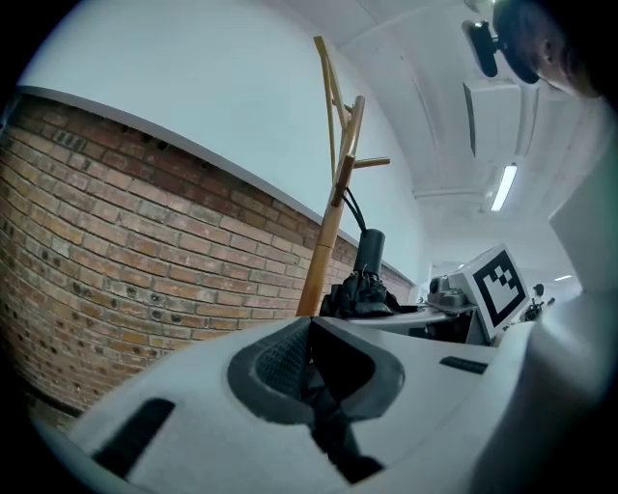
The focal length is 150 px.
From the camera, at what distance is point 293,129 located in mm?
520

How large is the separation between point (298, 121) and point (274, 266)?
0.687 meters

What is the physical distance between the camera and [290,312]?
2.474 feet

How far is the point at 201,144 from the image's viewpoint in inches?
12.44

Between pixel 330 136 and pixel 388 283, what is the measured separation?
199.5 centimetres

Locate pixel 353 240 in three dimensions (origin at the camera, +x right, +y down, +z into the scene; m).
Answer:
(0.283, -0.035, 0.923)

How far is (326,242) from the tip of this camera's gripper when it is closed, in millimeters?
152

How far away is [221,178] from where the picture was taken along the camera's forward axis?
48.6 cm

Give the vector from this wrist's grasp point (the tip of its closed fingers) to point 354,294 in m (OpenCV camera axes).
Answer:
(0.042, 0.001, 0.045)

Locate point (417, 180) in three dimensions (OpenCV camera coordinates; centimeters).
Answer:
(196.9, -120.0, 218.8)

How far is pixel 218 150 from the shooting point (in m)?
0.354

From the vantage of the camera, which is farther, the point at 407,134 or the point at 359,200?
the point at 407,134

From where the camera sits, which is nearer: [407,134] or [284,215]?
[284,215]

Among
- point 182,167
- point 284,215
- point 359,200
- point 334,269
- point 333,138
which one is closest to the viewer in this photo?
point 333,138

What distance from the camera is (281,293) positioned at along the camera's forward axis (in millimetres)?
711

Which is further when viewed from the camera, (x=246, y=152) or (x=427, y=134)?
(x=427, y=134)

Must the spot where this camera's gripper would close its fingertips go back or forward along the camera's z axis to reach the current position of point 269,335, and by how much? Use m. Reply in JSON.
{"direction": "back", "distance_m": 0.036}

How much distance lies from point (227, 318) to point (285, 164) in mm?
678

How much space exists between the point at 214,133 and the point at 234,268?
491 millimetres

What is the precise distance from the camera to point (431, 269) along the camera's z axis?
3290 millimetres

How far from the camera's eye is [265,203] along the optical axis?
24.46 inches

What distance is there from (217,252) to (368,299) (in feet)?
1.808

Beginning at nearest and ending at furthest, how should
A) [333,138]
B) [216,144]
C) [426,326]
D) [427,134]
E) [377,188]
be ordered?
[426,326], [333,138], [216,144], [377,188], [427,134]

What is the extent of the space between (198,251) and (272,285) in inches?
14.15

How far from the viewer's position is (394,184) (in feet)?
4.577

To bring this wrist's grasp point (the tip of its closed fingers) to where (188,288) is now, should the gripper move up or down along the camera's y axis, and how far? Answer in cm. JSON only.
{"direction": "down", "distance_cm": 10.2}

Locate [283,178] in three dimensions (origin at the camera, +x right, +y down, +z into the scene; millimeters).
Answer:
(-102, -255, 518)
